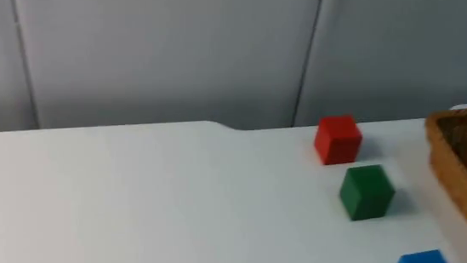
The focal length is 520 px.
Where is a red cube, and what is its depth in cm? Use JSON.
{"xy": [338, 141], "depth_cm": 73.3}
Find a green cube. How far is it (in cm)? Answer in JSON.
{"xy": [367, 191], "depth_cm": 65.7}
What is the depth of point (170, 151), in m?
0.74
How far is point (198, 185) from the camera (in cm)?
70.1
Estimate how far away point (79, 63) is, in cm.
74.7
